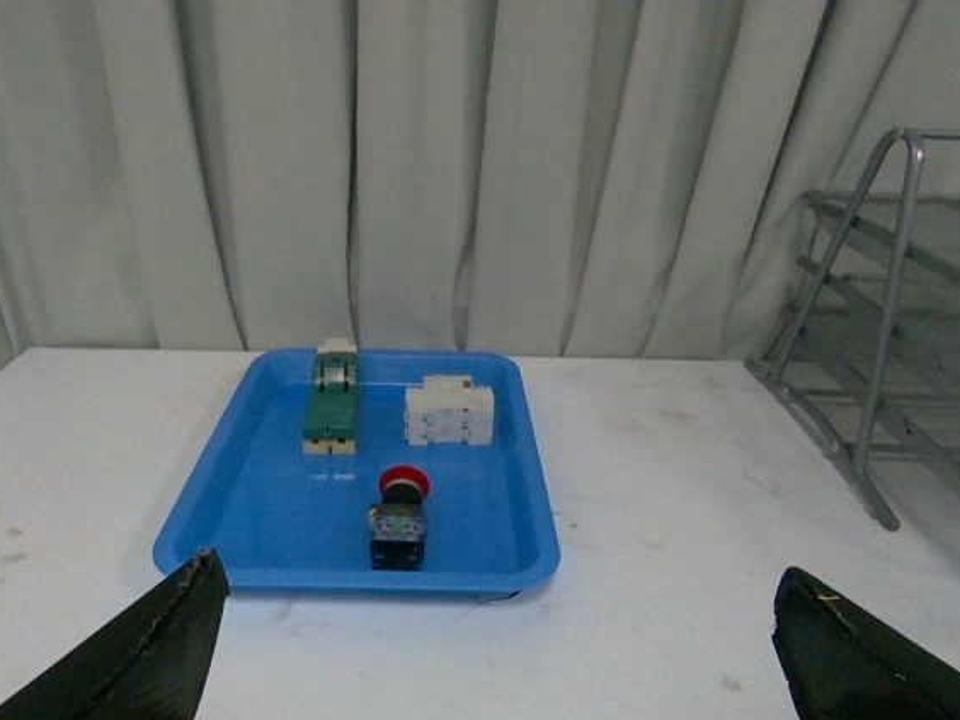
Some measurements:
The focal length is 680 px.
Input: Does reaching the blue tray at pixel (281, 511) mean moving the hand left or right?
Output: For the blue tray at pixel (281, 511), it's left.
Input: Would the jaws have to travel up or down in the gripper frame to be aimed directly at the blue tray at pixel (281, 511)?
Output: It's down in the gripper's frame.
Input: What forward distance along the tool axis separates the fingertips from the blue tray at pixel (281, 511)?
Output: It's 33.5 centimetres.
